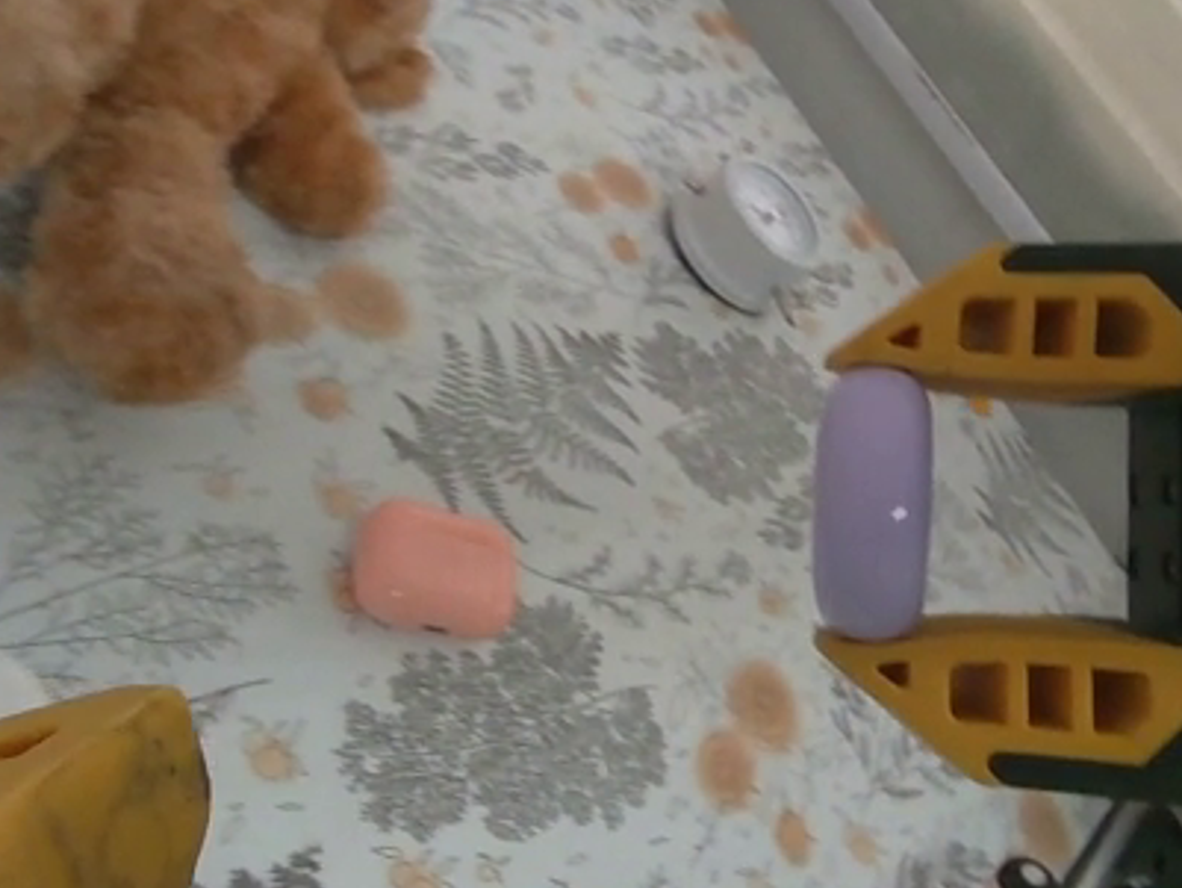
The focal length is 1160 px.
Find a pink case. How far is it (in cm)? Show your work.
Location: (434, 570)
Endpoints: (355, 557), (513, 578)
Span in the image = sqrt((513 - 355)**2 + (578 - 557)**2) = 159 px
Physical span ~ 5.6 cm
Distance from the camera = focal length * physical span / span in the image = 1160 * 5.6 / 159 = 40.9 cm
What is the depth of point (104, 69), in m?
0.368
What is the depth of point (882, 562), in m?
0.194
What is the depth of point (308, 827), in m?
0.339
